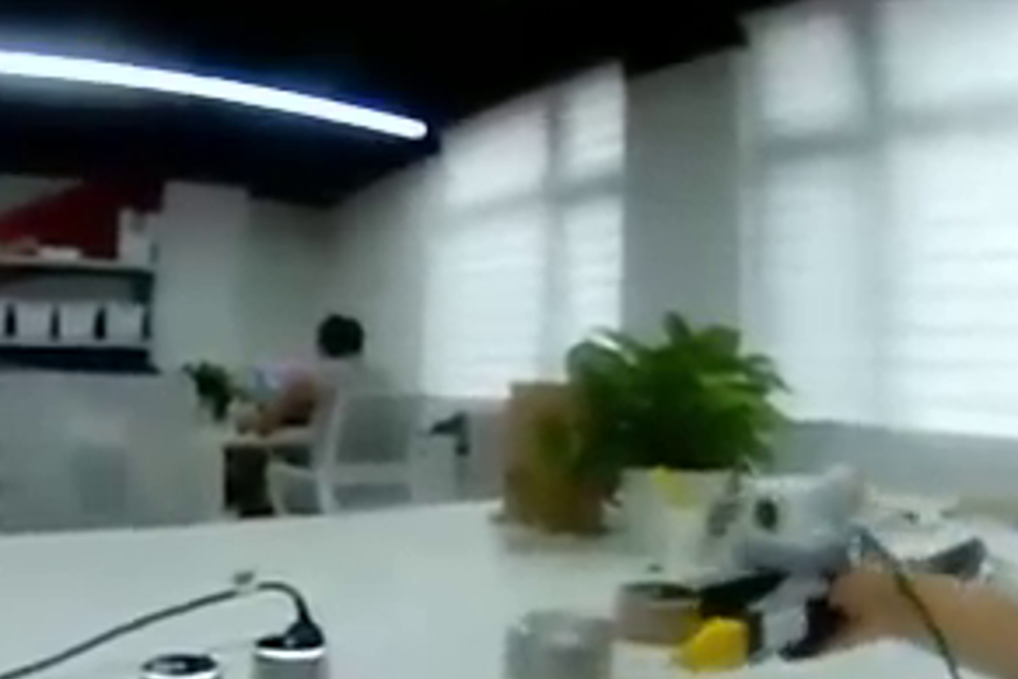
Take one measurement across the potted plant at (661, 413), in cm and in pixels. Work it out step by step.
Physical size ≈ 30.6 cm
Edges: (590, 473), (740, 348)
Size in the image = sqrt((740 - 590)^2 + (473 - 348)^2) = 195 px
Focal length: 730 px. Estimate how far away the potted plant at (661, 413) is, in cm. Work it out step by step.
Depth = focal length * physical size / size in the image = 730 * 30.6 / 195 = 114.6 cm
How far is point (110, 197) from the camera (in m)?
4.53
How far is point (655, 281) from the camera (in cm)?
315.1
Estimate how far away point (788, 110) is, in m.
2.56
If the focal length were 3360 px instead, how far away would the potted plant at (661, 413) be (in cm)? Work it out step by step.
Depth = focal length * physical size / size in the image = 3360 * 30.6 / 195 = 527.3 cm
